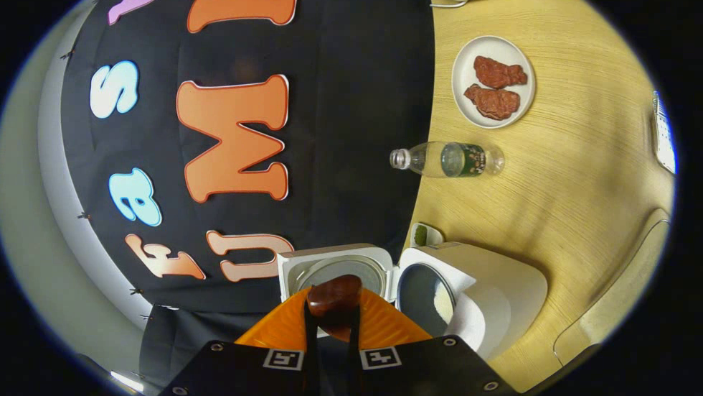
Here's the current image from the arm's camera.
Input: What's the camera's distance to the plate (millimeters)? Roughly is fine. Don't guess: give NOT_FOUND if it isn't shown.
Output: 389
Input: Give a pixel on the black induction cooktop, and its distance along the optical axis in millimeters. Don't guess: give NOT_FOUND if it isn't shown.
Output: NOT_FOUND
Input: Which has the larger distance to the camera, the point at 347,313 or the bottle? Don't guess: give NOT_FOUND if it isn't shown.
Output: bottle
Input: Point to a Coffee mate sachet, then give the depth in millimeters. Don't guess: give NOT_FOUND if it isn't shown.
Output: NOT_FOUND
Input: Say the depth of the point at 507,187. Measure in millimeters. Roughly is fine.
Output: 368
